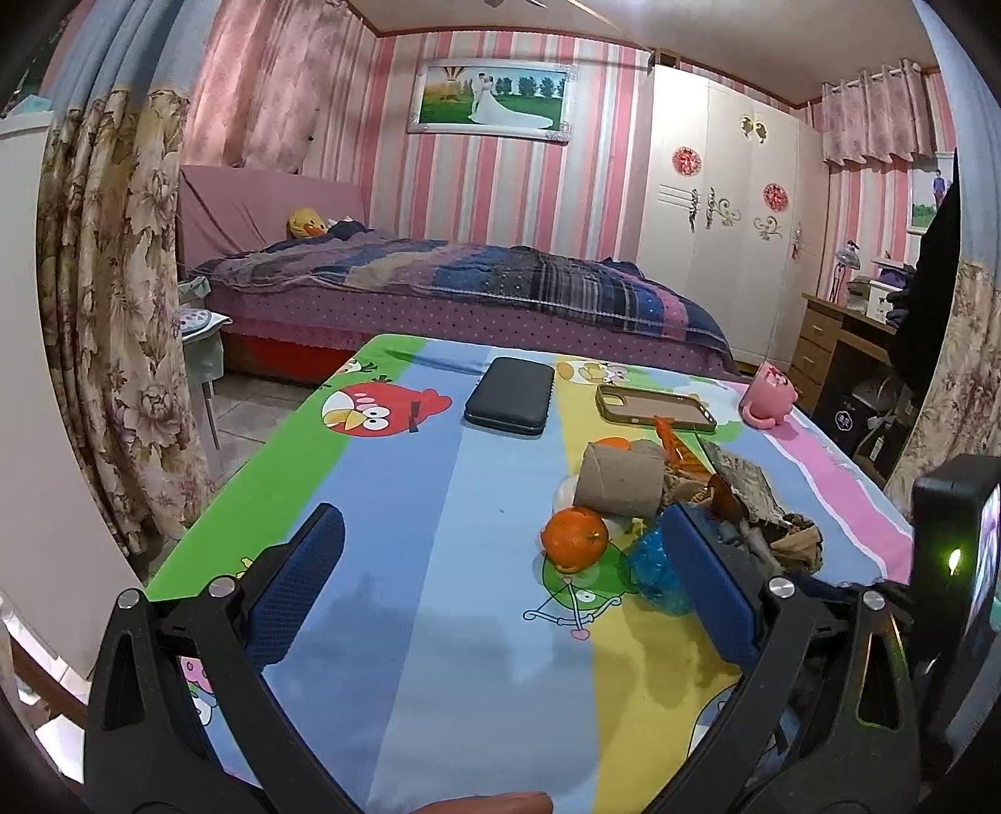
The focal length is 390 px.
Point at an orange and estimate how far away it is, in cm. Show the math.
Pixel: (574, 539)
Edge pixels: (545, 557), (603, 520)
Size in the image = √((603 − 545)² + (557 − 520)²) = 69 px
Actual size ≈ 4.2 cm
Distance = focal length × actual size / size in the image = 390 × 4.2 / 69 = 23.7 cm
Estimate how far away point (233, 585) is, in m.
0.060
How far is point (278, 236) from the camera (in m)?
1.891
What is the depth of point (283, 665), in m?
0.133
